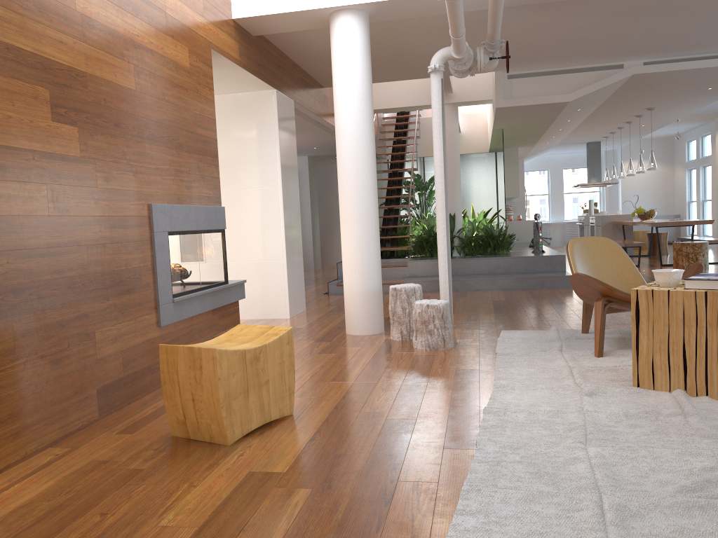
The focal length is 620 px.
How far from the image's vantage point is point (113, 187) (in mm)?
3312

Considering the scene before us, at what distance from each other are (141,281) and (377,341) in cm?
194

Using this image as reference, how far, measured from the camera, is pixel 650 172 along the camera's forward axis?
16.2 metres

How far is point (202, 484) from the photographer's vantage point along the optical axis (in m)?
2.27

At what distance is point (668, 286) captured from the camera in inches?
124

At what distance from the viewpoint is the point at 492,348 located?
14.3 feet

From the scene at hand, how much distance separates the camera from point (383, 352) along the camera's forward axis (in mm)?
4391

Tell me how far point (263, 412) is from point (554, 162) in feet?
51.8

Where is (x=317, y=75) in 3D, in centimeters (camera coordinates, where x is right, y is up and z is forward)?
(-49, 231, 741)

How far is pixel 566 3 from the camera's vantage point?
5331 millimetres

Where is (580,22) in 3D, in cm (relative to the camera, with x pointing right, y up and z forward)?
(209, 233, 589)

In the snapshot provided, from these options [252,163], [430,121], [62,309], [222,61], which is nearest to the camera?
[62,309]

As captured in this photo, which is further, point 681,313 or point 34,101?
point 681,313

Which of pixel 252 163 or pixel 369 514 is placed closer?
pixel 369 514

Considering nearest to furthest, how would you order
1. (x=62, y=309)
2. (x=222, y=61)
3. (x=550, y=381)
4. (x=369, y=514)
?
1. (x=369, y=514)
2. (x=62, y=309)
3. (x=550, y=381)
4. (x=222, y=61)

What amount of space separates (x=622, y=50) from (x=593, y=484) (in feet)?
20.5

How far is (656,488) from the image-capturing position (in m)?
2.04

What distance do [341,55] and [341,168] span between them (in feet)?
2.93

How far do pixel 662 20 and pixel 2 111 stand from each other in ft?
19.0

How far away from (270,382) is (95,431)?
871 millimetres

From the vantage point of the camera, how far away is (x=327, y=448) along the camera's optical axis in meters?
2.56

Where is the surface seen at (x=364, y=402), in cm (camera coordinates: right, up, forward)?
(3, -69, 320)

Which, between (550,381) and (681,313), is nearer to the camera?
(681,313)
